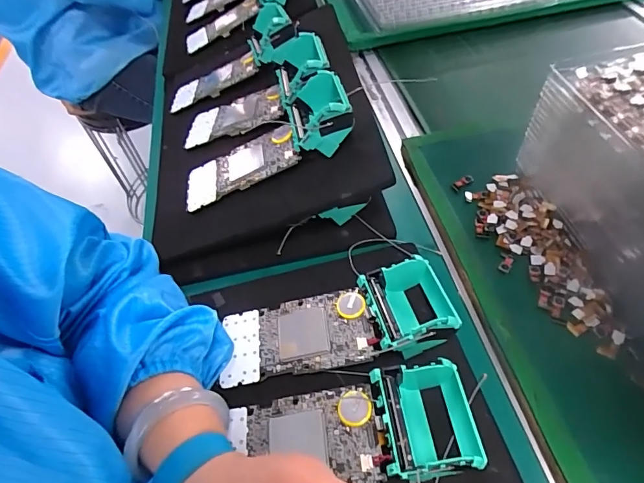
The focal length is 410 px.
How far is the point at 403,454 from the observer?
0.857ft

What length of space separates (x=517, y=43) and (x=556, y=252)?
0.42 meters

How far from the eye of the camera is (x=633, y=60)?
34.9cm

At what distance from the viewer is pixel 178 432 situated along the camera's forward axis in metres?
0.26

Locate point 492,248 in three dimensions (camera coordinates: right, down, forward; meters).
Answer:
(0.155, 0.007, 0.378)

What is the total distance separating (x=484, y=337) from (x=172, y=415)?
24.2 cm

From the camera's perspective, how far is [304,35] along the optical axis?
1.472 ft

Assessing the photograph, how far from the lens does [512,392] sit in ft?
1.01

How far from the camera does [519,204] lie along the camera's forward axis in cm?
39.0

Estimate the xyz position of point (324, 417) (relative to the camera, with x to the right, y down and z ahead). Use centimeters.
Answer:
(0.2, 12.7, 29.8)

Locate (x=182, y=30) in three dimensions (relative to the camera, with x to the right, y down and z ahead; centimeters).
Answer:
(-23.7, -36.0, 70.3)

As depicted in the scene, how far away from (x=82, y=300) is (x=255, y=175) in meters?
0.19

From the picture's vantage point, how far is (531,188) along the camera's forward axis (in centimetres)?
40.3

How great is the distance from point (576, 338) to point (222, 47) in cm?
58.5

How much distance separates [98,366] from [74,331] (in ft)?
0.14

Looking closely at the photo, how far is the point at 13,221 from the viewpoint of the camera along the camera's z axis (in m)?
0.25

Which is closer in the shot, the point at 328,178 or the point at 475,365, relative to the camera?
the point at 475,365

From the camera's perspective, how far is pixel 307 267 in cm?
40.1

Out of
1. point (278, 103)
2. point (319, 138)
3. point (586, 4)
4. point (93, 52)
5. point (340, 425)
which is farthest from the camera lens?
point (93, 52)

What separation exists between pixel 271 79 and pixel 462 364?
1.208 ft

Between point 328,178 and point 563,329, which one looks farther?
point 328,178

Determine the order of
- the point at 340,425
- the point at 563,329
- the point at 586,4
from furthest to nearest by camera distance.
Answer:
1. the point at 586,4
2. the point at 563,329
3. the point at 340,425
